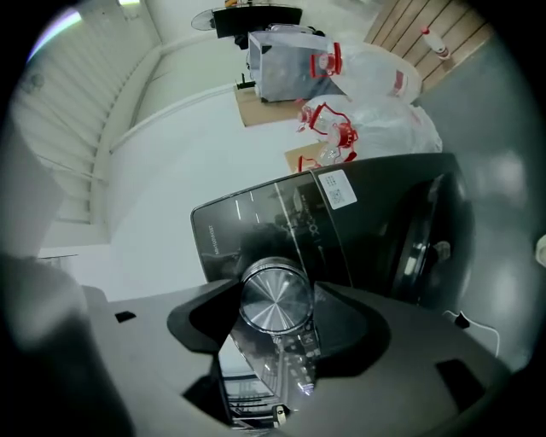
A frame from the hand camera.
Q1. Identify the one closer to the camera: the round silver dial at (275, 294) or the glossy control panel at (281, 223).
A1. the round silver dial

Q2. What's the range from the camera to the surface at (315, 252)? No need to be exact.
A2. around 11 cm

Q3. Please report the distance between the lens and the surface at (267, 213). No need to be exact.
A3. around 12 cm

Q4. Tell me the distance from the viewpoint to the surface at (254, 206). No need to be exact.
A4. around 12 cm

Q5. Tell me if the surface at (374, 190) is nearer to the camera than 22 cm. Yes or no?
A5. yes

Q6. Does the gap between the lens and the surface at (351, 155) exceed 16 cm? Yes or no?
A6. yes

